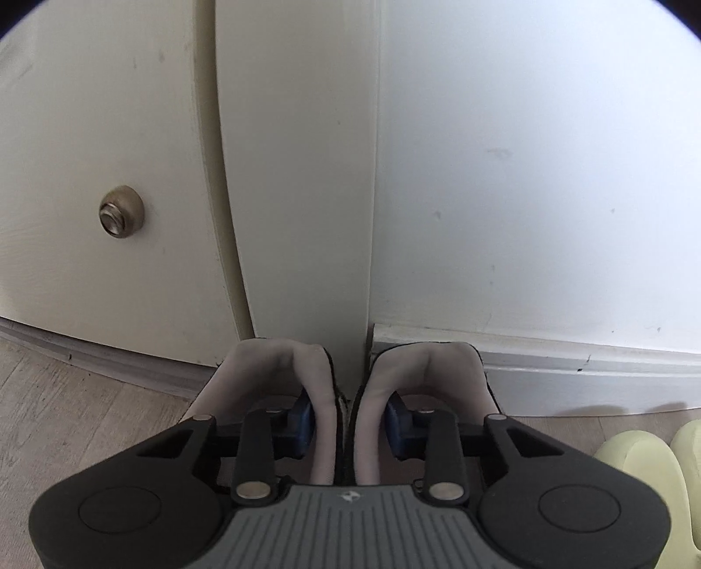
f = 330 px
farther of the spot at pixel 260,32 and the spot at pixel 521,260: the spot at pixel 521,260
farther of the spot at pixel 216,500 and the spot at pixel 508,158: the spot at pixel 508,158
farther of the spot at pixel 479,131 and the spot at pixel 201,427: the spot at pixel 479,131
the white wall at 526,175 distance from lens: 141 mm
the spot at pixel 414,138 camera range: 138 mm
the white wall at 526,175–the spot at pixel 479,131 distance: 34 mm
